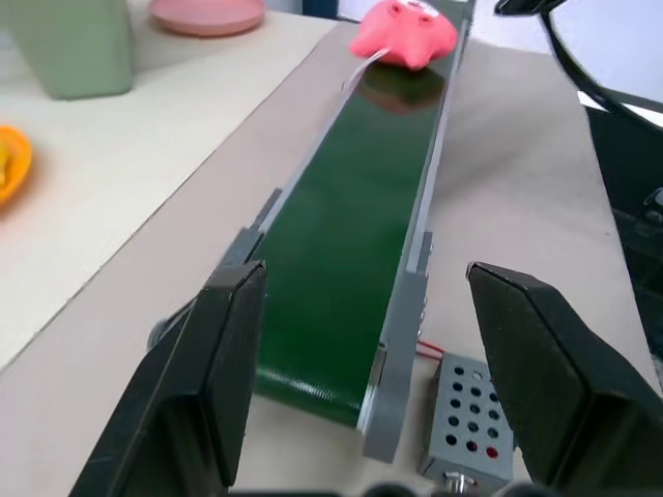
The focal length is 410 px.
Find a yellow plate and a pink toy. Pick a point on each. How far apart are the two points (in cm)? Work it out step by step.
Yellow plate: pixel (17, 139), depth ≈ 37.3 cm
Pink toy: pixel (408, 28), depth ≈ 38.3 cm
Difference in the image plane ≈ 37.9 cm
Depth difference = 38.3 - 37.3 = 1.0 cm
Straight-line distance = √(difference in the image plane² + depth difference²) = √(37.9² + 1.0²) = 37.9 cm
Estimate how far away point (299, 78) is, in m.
0.545
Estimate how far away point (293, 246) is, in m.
0.226
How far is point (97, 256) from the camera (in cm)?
30.7
